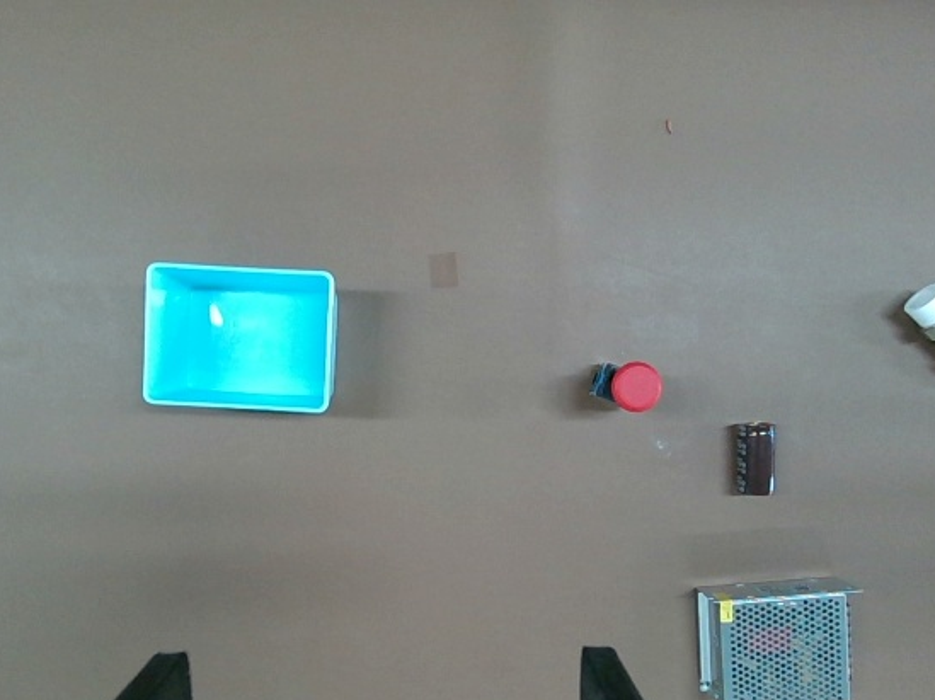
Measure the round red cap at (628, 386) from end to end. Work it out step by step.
Real span ~ 3.9 cm
Opposite edges: (610, 386), (661, 386)
Span in the image = 661 - 610 = 51 px
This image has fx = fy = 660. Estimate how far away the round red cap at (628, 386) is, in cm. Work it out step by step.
Depth = focal length * real span / span in the image = 660 * 3.9 / 51 = 50.5 cm
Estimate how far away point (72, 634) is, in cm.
59.0
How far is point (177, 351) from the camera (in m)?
0.552
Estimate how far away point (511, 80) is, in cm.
56.0
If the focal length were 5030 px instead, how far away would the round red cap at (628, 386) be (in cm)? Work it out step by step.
Depth = focal length * real span / span in the image = 5030 * 3.9 / 51 = 384.6 cm
